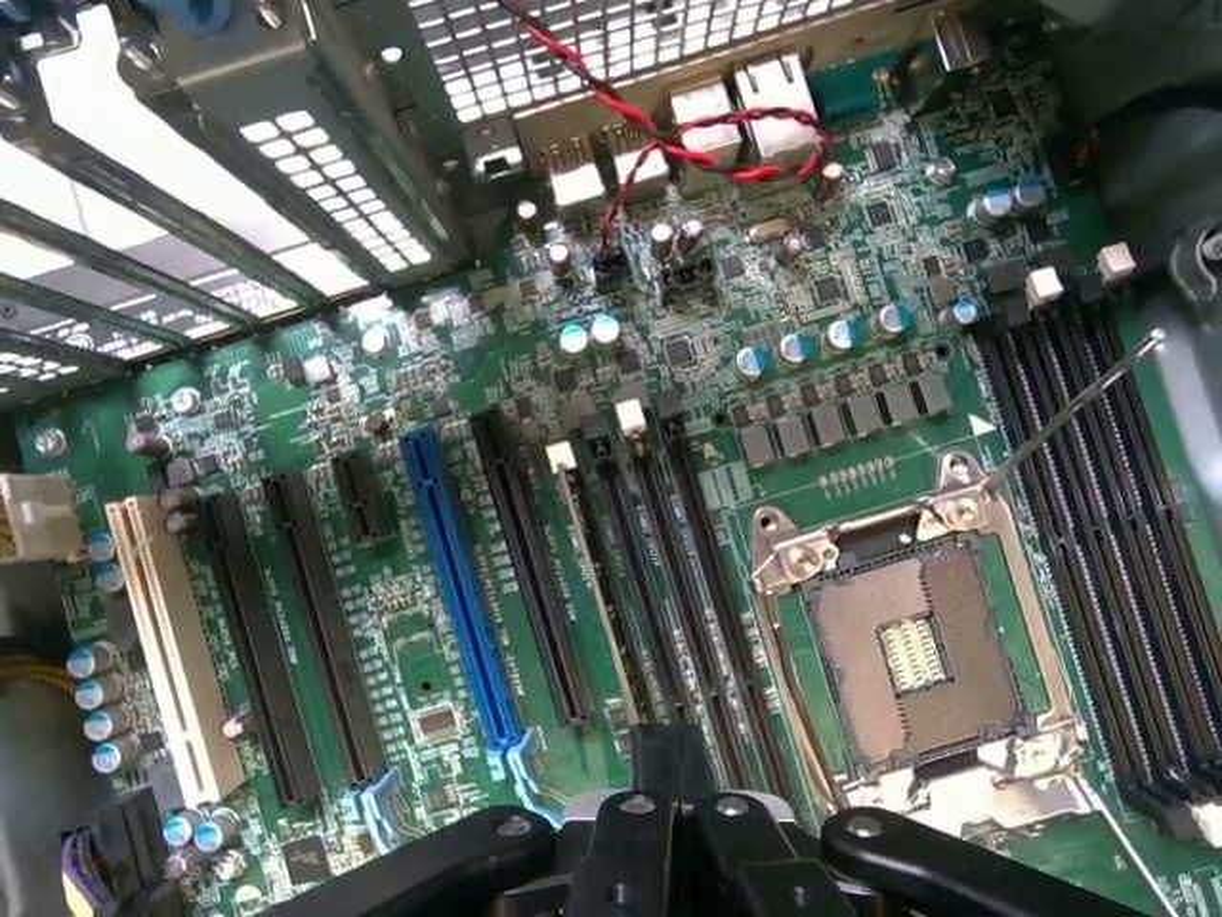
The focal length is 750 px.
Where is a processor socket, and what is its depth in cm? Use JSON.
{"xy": [919, 661], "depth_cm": 21.2}
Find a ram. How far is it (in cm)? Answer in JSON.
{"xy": [604, 610], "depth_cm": 21.0}
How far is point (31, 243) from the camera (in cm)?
14.0
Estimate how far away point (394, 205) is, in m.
0.166
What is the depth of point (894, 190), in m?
0.217
